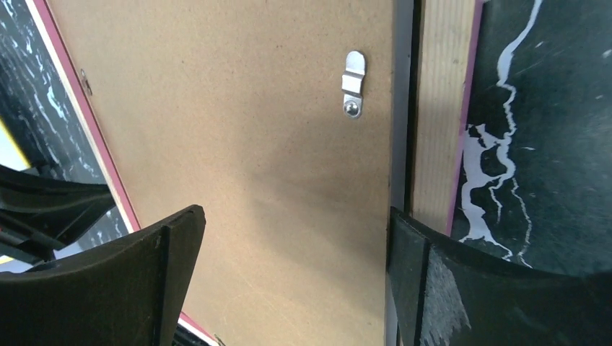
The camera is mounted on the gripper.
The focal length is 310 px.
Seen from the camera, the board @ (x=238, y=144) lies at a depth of 0.20 m.
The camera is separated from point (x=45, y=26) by 0.27 m.
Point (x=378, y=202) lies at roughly 0.16 m from the camera.
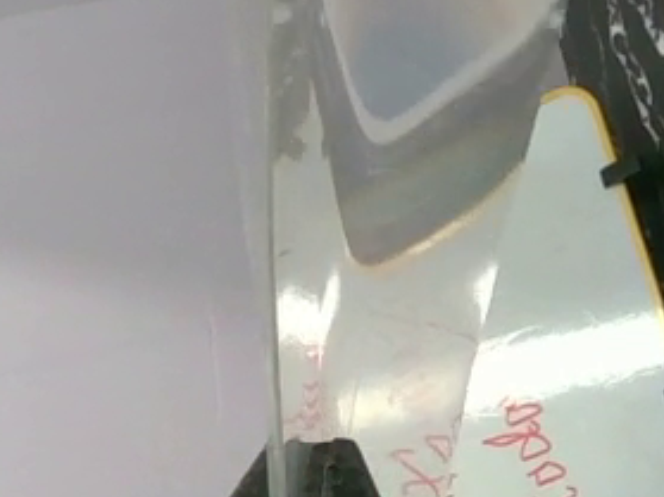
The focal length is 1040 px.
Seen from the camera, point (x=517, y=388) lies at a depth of 0.70 m.
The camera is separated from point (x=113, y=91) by 0.87 m.
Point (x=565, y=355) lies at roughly 0.69 m from the camera.
